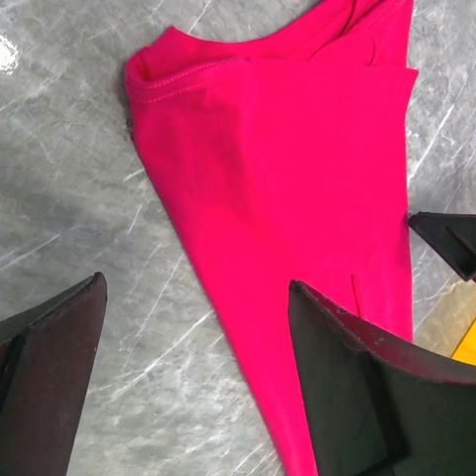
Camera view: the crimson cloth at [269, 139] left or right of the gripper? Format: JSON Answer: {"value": "right"}
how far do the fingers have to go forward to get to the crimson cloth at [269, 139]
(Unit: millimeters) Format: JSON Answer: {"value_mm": 151}
